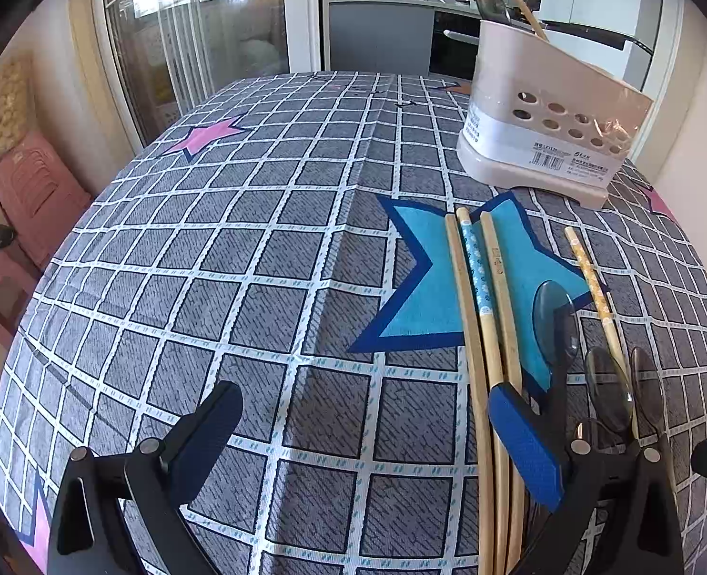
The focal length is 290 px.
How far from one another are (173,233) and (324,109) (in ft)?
0.756

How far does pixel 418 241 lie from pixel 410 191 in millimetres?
51

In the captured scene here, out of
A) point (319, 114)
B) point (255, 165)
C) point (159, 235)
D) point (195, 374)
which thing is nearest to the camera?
point (195, 374)

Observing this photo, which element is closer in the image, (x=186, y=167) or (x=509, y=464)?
(x=509, y=464)

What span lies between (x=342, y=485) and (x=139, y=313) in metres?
0.151

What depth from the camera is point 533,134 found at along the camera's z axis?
166mm

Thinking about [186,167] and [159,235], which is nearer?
[159,235]

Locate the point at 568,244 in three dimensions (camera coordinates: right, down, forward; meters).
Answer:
(0.158, -0.034, 0.173)

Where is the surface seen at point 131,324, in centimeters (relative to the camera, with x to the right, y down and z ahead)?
(-13.5, 2.1, 14.1)

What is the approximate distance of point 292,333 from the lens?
0.138 meters

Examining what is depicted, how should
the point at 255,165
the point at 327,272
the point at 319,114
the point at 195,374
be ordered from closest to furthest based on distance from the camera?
the point at 195,374, the point at 327,272, the point at 255,165, the point at 319,114

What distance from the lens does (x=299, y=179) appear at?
0.696 ft

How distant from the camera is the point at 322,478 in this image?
0.325 feet

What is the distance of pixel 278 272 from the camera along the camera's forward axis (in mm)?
159

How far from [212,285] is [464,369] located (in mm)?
141

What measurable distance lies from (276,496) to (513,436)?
93 millimetres

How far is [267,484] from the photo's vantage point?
0.097m

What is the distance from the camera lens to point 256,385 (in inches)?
4.84

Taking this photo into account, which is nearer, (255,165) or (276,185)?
(276,185)

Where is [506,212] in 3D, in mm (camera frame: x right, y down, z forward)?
(111, -56, 189)

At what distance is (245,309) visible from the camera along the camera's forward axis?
0.146 metres

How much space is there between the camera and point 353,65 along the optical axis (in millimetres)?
1531

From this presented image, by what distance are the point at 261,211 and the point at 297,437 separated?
0.147m
